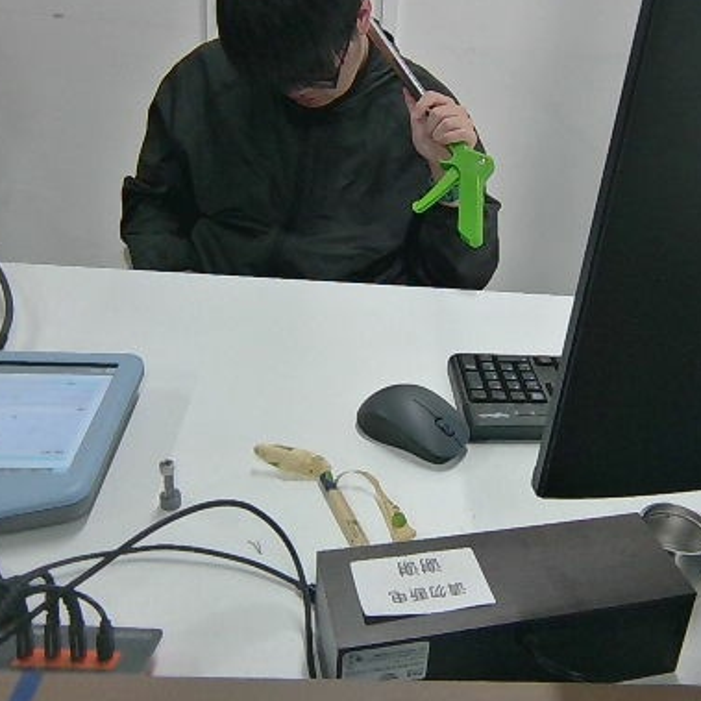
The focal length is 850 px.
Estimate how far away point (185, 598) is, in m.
0.583
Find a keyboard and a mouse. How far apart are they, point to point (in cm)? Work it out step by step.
Keyboard: at (505, 393), depth ≈ 82.7 cm
Mouse: at (405, 417), depth ≈ 75.6 cm
Difference across the image ≈ 9.4 cm
Depth difference = 82.7 - 75.6 = 7.1 cm
Straight-line distance = sqrt(difference across the image^2 + depth difference^2) = sqrt(9.4^2 + 7.1^2) = 11.8 cm
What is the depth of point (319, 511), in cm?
67.5
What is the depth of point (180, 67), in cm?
132.2
